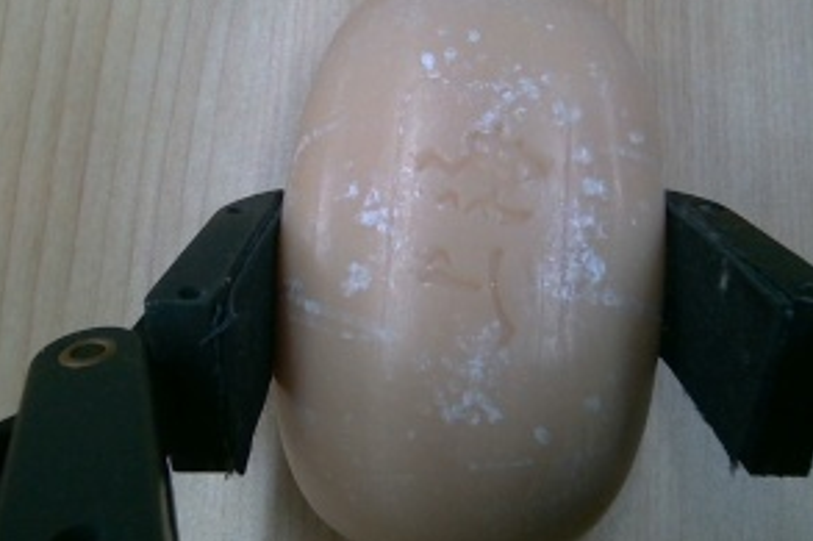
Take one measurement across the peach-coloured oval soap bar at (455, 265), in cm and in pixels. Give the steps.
Actual span ≈ 5.1 cm
Opposite edges: (281, 261), (658, 270)
Span in pixels = √((658 − 281)² + (270 − 261)²) = 377 px
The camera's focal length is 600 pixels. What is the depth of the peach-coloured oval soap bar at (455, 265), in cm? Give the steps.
Distance = focal length × actual span ÷ span in pixels = 600 × 5.1 ÷ 377 = 8.1 cm
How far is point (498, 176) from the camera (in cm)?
7.5
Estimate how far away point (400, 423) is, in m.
0.073
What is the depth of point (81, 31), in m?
0.119
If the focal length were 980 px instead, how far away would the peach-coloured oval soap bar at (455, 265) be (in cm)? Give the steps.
Distance = focal length × actual span ÷ span in pixels = 980 × 5.1 ÷ 377 = 13.3 cm
